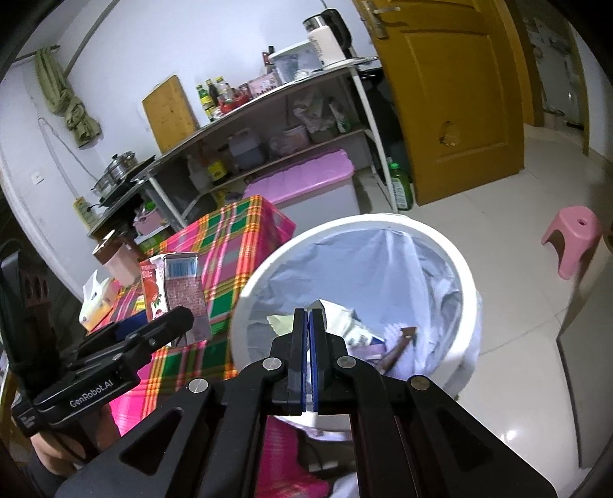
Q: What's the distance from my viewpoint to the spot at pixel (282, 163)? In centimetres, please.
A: I'd say 119.5 centimetres.
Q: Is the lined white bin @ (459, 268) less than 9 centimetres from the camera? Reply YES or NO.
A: NO.
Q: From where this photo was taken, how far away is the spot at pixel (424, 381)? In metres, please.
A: Estimated at 0.065 metres.
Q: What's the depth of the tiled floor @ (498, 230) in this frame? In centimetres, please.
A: Its depth is about 75.5 centimetres.
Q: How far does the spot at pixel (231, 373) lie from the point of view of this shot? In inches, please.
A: 8.1 inches or so.
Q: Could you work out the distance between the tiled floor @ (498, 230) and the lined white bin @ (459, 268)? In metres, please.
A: 0.908 metres
